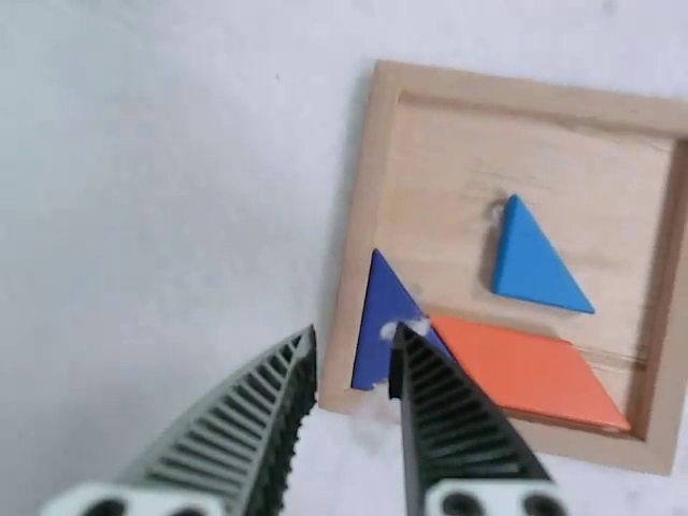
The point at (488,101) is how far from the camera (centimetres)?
17.3 cm.
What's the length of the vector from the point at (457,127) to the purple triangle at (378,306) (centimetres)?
7.0 cm.
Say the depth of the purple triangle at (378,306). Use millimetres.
172 mm.
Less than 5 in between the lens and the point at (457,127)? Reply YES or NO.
NO.
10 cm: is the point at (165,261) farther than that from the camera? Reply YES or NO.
YES.
